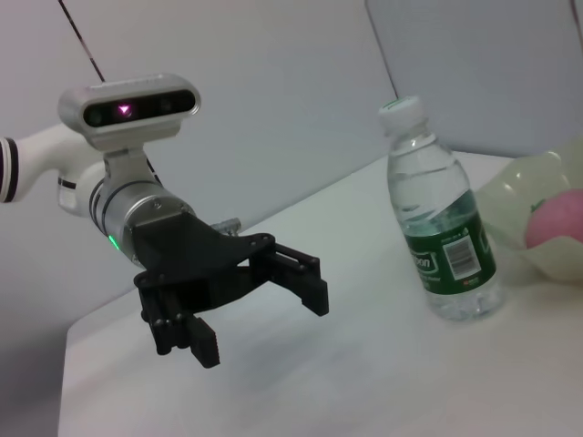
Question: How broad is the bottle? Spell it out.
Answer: six centimetres

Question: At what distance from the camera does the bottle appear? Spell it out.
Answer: forty centimetres

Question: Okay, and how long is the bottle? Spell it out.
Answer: eighteen centimetres

